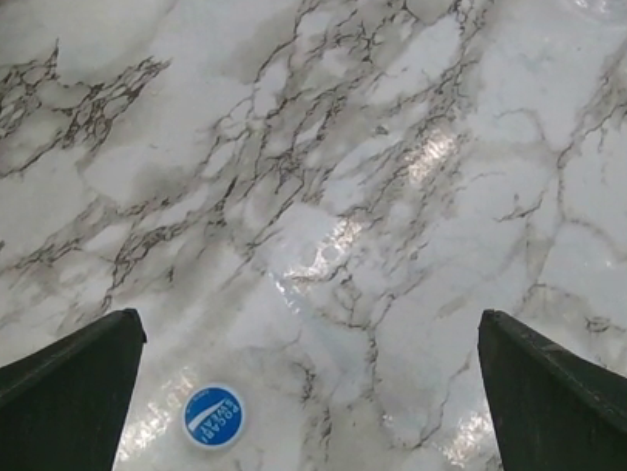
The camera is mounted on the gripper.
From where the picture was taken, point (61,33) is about 32.0 centimeters away.
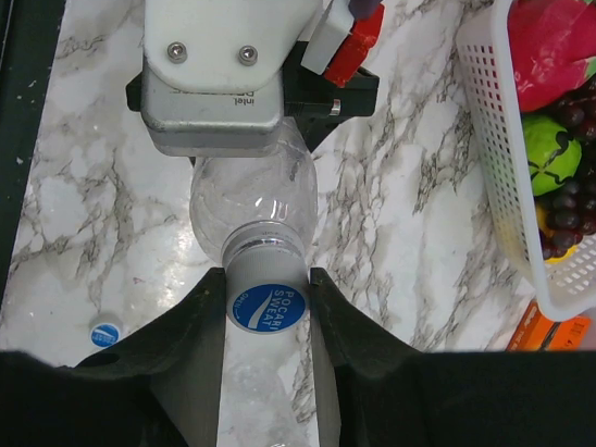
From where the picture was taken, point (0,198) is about 35.6 centimeters away.
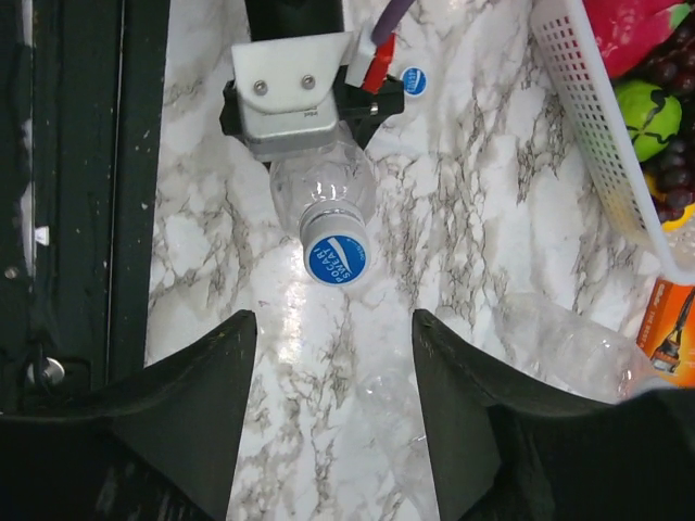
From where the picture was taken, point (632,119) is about 39.8 centimeters away.
